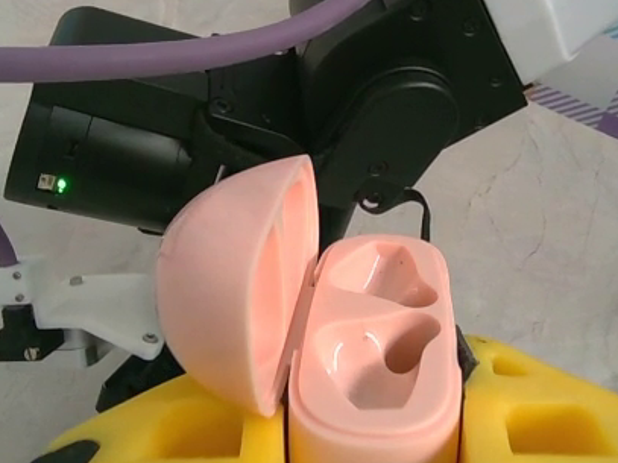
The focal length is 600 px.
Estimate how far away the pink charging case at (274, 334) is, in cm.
7.4
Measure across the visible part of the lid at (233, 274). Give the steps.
True size ≈ 2.8 cm
Edges: (206, 386), (261, 165)
Size in the image = sqrt((261 - 206)^2 + (386 - 165)^2) = 228 px
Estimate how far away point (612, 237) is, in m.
0.53
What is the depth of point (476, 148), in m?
0.59
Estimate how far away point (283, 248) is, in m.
0.08
